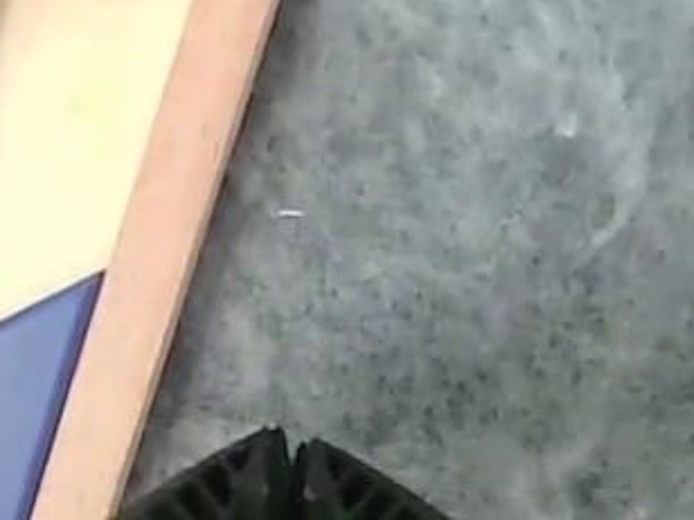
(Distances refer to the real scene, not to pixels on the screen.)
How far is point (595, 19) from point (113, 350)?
8.0 cm

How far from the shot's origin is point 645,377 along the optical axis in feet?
0.48

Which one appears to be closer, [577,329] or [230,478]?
[230,478]

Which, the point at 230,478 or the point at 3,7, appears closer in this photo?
the point at 230,478

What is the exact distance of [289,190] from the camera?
14.2 centimetres

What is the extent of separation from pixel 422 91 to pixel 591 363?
46 millimetres

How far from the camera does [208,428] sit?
0.14 metres

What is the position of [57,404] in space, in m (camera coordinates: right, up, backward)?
(-0.038, -0.019, -0.135)

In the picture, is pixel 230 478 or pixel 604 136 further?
pixel 604 136

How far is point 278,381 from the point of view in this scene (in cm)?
14.4

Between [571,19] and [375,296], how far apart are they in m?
0.05

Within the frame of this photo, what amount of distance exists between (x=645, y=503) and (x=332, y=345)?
0.05 meters

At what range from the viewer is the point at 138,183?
134mm

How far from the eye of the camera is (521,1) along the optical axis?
141 mm

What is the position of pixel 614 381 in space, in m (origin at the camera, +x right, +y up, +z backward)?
(0.039, -0.018, -0.145)

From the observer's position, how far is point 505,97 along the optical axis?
14.2 centimetres

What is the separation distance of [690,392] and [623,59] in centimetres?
4.9

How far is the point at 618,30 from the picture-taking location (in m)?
0.14

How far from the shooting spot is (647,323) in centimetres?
14.5

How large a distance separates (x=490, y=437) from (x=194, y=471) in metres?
0.05

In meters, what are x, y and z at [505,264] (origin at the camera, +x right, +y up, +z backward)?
(0.023, -0.001, -0.144)
